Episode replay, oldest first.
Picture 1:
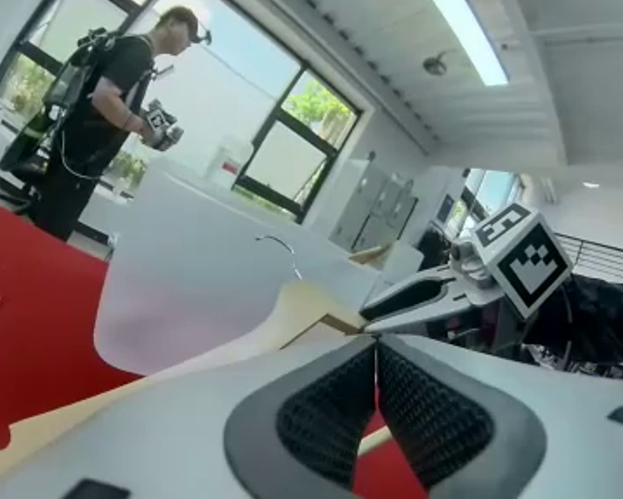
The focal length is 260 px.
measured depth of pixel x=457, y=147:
3.1 metres
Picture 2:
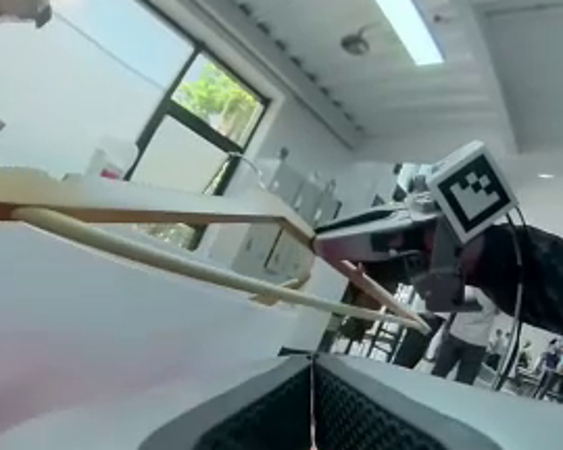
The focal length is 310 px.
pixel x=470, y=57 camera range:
1.9 metres
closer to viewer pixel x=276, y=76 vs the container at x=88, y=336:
the container at x=88, y=336
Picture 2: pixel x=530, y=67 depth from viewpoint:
1.7 metres
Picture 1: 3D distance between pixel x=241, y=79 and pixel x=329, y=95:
1.1 metres
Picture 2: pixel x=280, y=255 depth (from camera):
2.9 metres
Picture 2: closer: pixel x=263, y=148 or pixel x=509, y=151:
pixel x=509, y=151
